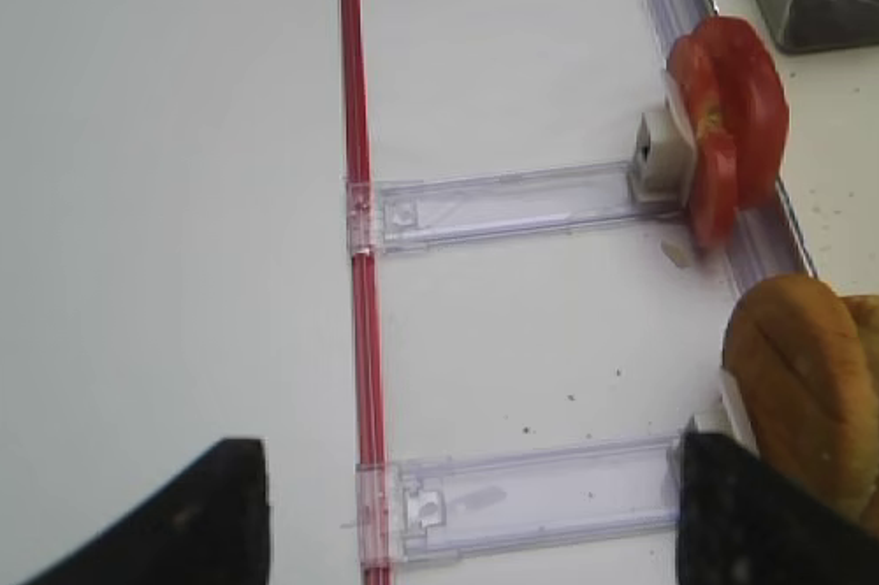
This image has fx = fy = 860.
> How far sideways must you move the gripper to be aligned with the thin red strip at [357, 267]? Tell me briefly.
Roughly 4.8 cm to the left.
> What's the forward offset of the thin red strip at [357, 267] from the fingertips along the tool axis? Tell me briefly.
26.3 cm more.
